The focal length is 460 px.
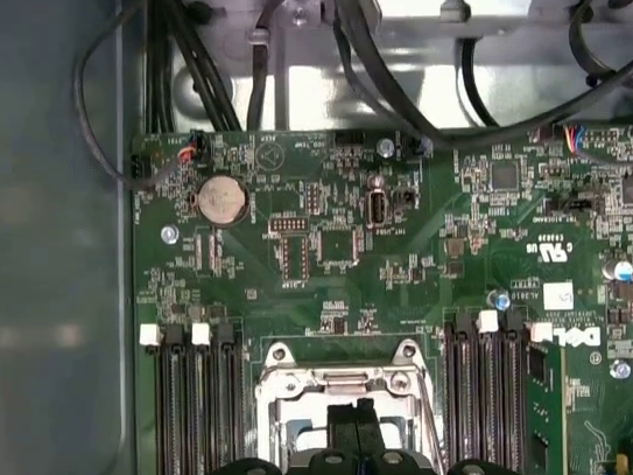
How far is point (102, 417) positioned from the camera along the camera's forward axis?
17.7cm

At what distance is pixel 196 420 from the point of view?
198mm

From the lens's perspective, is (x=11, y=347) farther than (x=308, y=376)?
No

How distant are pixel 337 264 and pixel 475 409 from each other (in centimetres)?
8.5

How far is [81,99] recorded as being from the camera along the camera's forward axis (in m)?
0.160

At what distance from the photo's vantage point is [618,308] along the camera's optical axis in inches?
7.82

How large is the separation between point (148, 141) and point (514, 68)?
0.562ft

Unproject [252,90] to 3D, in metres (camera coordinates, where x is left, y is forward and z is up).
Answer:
(0.030, 0.216, 0.069)

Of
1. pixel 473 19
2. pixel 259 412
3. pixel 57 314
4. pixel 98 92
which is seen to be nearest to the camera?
pixel 473 19

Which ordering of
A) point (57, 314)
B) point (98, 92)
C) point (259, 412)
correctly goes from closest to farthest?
point (57, 314) → point (98, 92) → point (259, 412)

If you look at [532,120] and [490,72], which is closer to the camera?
[532,120]

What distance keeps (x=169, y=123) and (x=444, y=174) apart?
12.8cm

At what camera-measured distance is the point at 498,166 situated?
200 millimetres

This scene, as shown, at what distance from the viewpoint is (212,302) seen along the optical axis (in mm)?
201

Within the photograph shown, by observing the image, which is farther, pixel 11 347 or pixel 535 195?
pixel 535 195

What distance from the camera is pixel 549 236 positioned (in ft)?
0.655

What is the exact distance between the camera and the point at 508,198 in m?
0.200

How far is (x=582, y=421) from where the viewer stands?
19.8 centimetres

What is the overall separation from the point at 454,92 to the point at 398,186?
0.182 ft

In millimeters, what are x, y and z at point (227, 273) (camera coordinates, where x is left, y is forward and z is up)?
(38, 201, -16)

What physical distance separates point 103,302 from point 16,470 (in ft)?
0.213

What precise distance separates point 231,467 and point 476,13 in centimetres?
12.7

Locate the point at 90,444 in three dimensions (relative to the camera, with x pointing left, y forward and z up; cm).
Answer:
(8.2, 16.8, -7.5)
